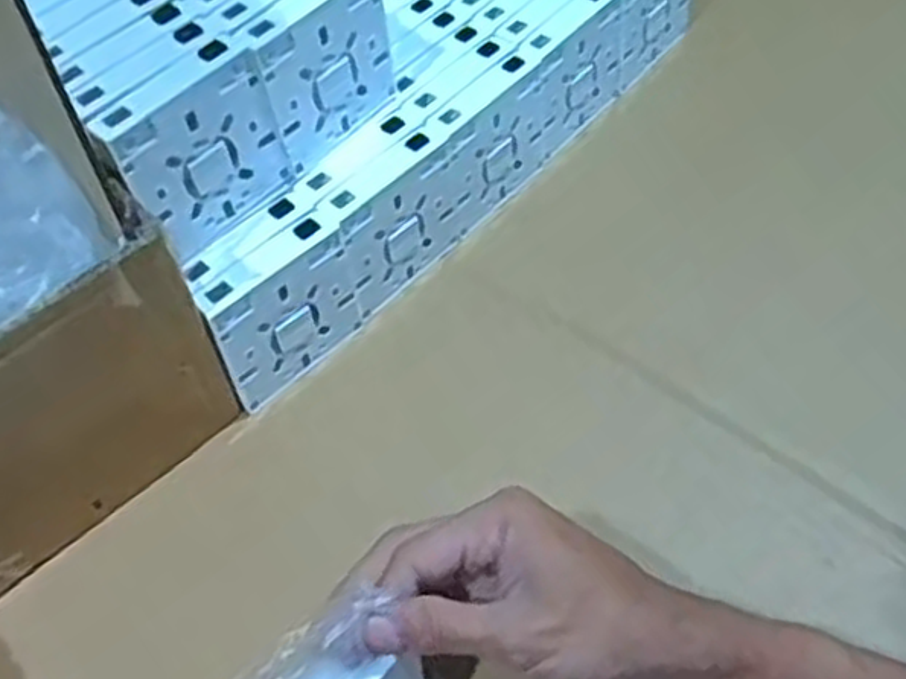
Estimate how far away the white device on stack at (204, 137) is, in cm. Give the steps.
Endpoints: (122, 181), (265, 86)
Physical span: about 8.7 cm
Apparent span = sqrt((265 - 122)^2 + (181 - 86)^2) = 172 px
Focal length: about 1010 px
Depth = focal length * physical span / apparent span = 1010 * 8.7 / 172 = 51.1 cm
